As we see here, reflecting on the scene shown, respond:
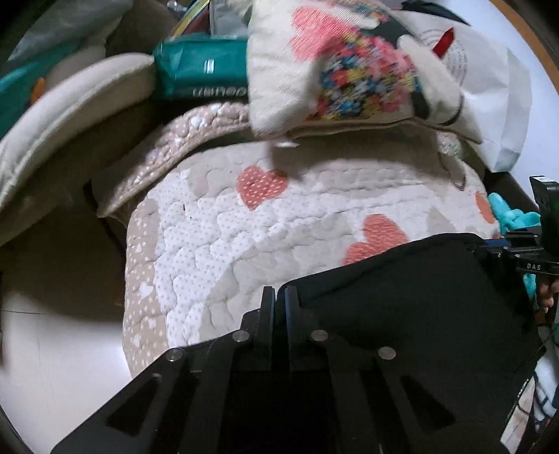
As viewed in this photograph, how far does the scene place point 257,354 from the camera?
0.070 m

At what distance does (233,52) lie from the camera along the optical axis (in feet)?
0.655

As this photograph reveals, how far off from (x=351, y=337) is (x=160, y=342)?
0.418 ft

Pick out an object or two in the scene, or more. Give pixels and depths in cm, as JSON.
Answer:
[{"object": "black pants", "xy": [403, 291], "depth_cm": 14.1}, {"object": "heart-patterned quilt", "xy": [244, 216], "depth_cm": 16.9}]

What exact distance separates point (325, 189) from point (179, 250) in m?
0.138

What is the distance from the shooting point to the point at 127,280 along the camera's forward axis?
0.151 meters

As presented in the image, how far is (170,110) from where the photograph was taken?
207 millimetres

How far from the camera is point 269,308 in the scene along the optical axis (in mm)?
98

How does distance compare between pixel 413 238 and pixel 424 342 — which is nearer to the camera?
pixel 424 342

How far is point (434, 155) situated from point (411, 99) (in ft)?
0.610

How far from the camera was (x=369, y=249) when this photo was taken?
178 mm

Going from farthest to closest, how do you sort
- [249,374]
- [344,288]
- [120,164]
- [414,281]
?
[120,164]
[414,281]
[344,288]
[249,374]

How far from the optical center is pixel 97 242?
0.422m

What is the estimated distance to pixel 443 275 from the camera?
162 mm

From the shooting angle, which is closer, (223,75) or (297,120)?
(297,120)

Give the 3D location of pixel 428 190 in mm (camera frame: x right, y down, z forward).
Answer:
(218, -56, 261)

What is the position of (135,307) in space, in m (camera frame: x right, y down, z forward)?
(-0.114, 0.062, 0.136)
